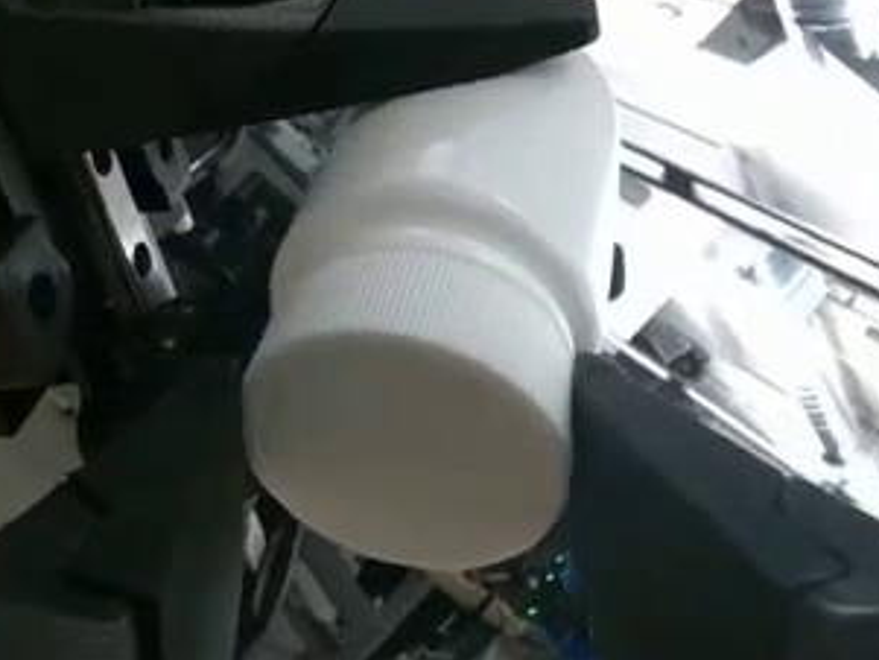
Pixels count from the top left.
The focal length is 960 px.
Query: what is distance of the white pill bottle at <430, 348> to the camera
[centimeters]
Result: about 8.4 centimetres
Query: wondering how long the white pill bottle at <430, 348> is
[centimeters]
Result: about 5.4 centimetres
Query: How wide is the white pill bottle at <430, 348>, so I know how far to open the claw? [centimeters]
Result: about 3.4 centimetres
